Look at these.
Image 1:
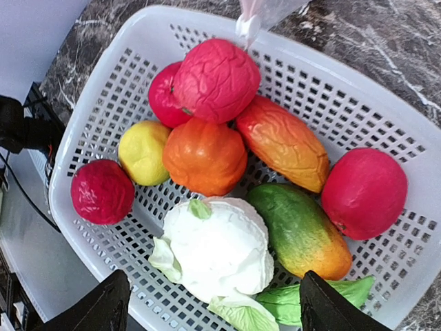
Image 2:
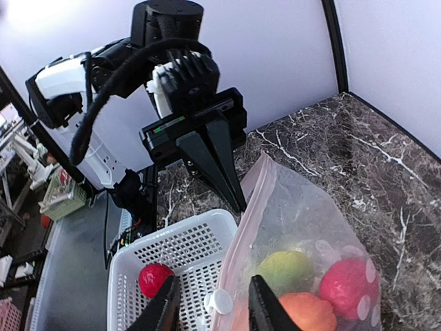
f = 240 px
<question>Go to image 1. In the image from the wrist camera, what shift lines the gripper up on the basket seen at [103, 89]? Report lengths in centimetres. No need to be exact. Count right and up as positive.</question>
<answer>(-12, +6)</answer>
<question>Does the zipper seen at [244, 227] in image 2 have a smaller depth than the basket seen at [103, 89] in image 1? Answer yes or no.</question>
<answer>Yes.</answer>
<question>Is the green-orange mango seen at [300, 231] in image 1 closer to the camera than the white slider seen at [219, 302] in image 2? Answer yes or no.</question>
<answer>No.</answer>
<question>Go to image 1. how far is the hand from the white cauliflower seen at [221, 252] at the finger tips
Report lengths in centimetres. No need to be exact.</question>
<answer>8</answer>
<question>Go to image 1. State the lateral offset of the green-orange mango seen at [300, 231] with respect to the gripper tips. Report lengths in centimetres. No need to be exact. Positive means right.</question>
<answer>+7</answer>
